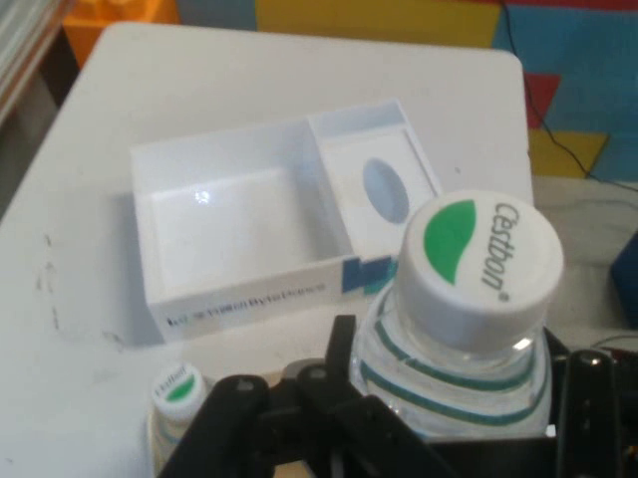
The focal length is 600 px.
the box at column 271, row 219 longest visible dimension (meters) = 0.299
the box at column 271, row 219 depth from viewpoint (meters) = 0.681
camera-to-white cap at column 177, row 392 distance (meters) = 0.370
